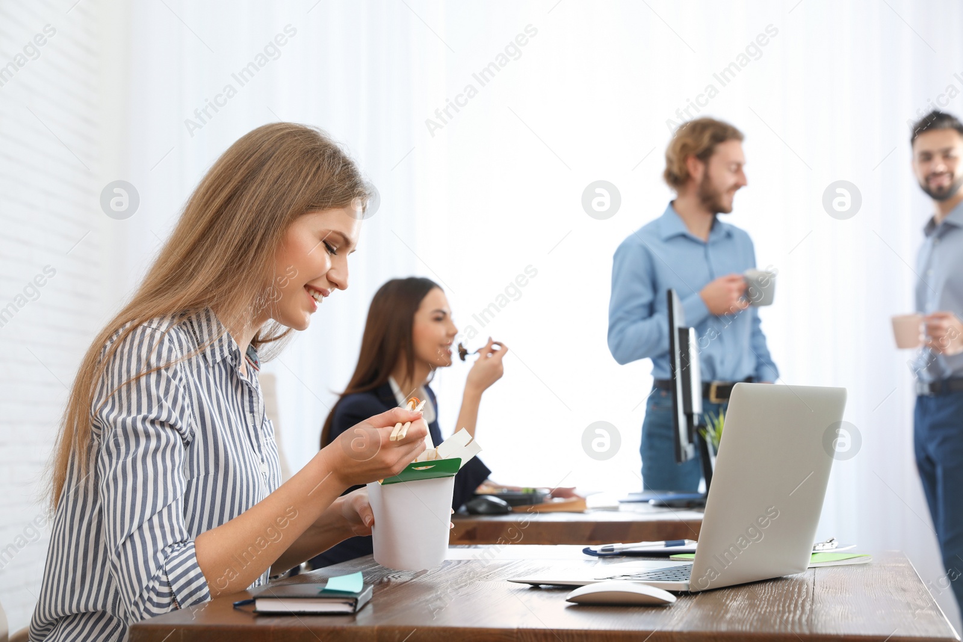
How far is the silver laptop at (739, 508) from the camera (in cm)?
93.7
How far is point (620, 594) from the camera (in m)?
0.802
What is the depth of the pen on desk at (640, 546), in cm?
131.3
